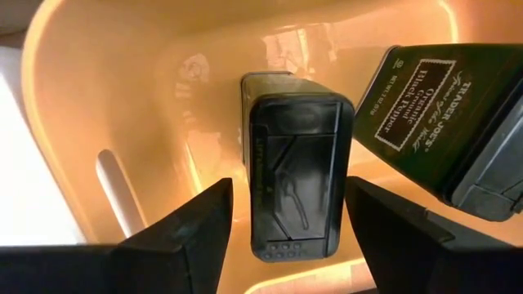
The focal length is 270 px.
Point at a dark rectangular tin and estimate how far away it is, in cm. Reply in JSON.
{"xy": [298, 175], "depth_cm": 8.3}
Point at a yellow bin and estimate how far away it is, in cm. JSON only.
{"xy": [123, 98], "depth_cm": 11.3}
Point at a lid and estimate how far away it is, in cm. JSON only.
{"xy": [298, 229], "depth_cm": 8.8}
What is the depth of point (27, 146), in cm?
15.3
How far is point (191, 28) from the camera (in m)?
0.130
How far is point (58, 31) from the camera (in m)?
0.069
